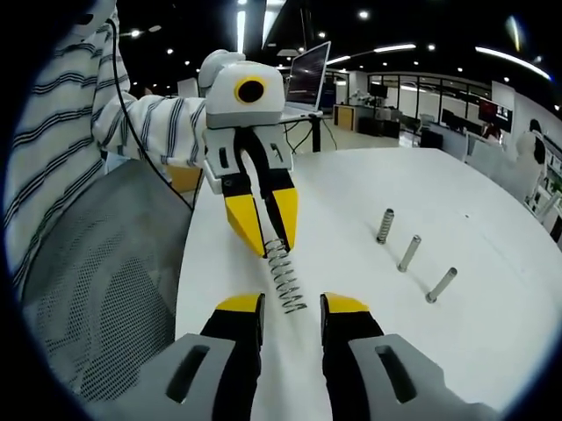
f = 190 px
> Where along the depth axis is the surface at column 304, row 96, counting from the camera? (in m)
0.549 m.
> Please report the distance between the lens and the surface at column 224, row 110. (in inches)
Somewhere near 5.6 in.
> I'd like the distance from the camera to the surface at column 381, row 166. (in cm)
The camera is 52.4 cm from the surface at column 381, row 166.
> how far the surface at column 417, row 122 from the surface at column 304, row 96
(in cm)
My estimate is 504.1 cm.
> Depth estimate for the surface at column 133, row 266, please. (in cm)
It's about 18.9 cm away.
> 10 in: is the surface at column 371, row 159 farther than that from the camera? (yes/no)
Yes
